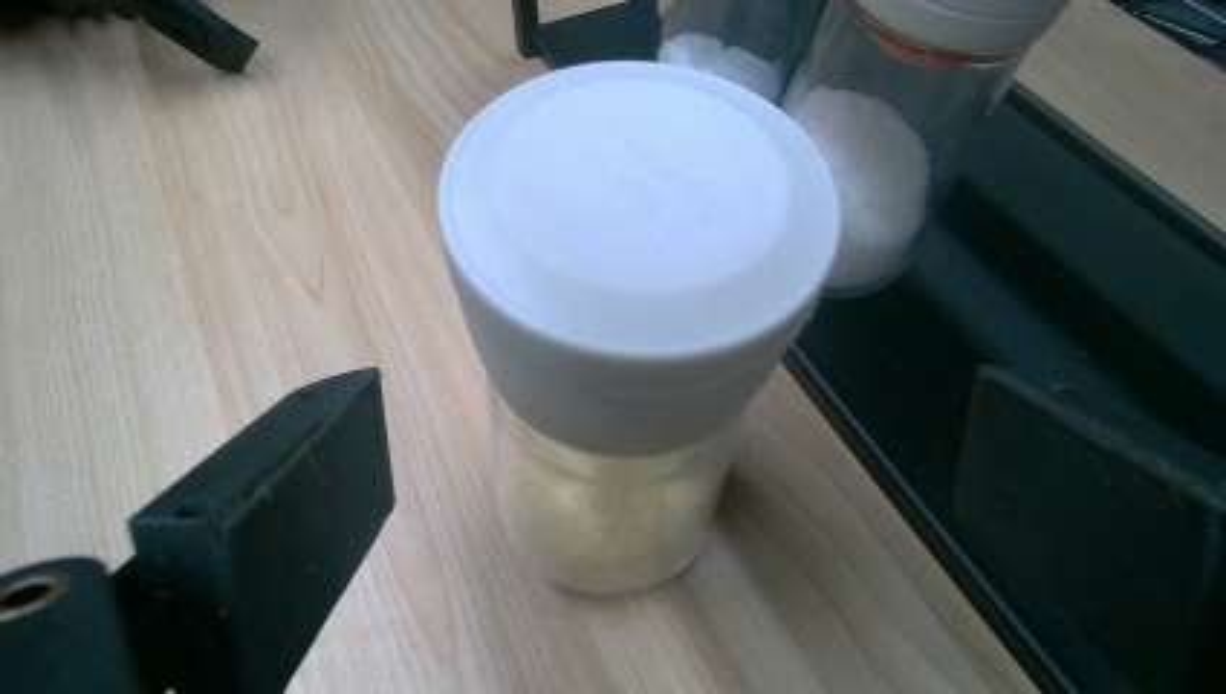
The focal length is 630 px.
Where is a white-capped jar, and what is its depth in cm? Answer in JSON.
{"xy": [637, 316], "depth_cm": 7.5}
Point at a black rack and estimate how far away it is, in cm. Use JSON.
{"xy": [926, 360], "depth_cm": 22.3}
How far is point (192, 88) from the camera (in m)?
0.293
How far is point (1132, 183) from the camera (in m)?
0.271
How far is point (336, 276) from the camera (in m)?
0.240
